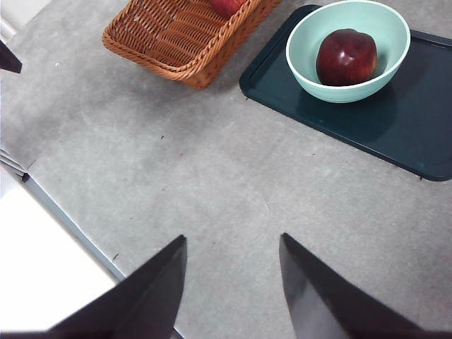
- Is the gripper more to the left than the plum is?
- yes
- How much left-right adjustment before the fingers are lined up with the bowl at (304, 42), in cm?
- right 8.3 cm
- Along the gripper's pointing direction, how far is the fingertip plane from the plum, in cm?
- about 23.6 cm
